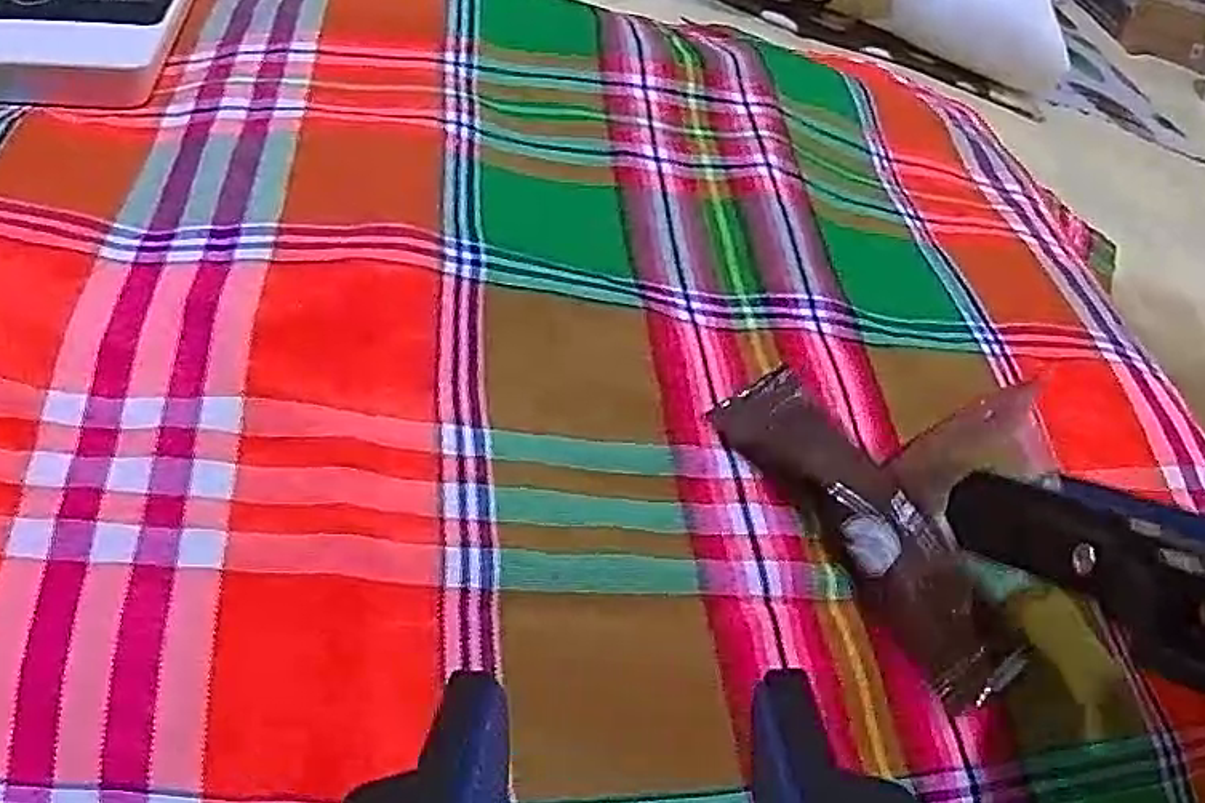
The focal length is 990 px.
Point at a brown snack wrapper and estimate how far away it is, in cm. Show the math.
Pixel: (892, 546)
Edge pixels: (750, 388), (1001, 685)
Size in the image = √((1001 − 750)² + (685 − 388)²) = 389 px
True size ≈ 9.1 cm
Distance from the camera = focal length × true size ÷ size in the image = 990 × 9.1 ÷ 389 = 23.2 cm
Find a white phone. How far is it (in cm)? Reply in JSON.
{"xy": [92, 3], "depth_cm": 25.6}
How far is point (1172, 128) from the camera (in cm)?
88.5
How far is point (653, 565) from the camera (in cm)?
19.8
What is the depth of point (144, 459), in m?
0.172
